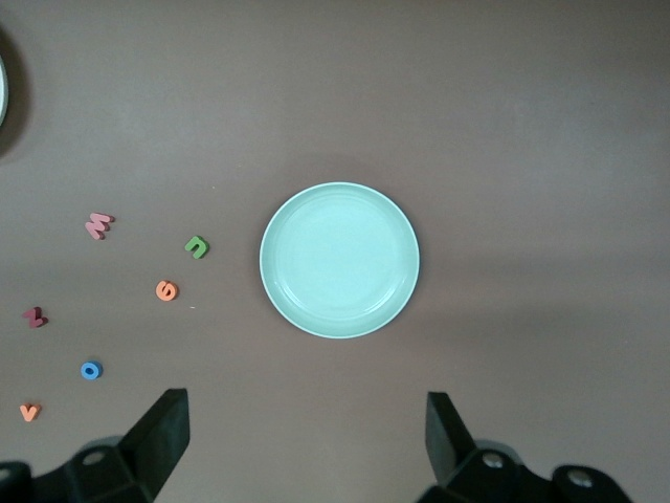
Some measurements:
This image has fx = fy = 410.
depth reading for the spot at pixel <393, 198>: 51.3 cm.
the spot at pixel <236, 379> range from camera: 56.2 cm.
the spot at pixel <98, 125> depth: 50.4 cm.
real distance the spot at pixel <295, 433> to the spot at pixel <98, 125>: 48.6 cm.
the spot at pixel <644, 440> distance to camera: 56.5 cm.
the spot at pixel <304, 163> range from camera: 50.8 cm.
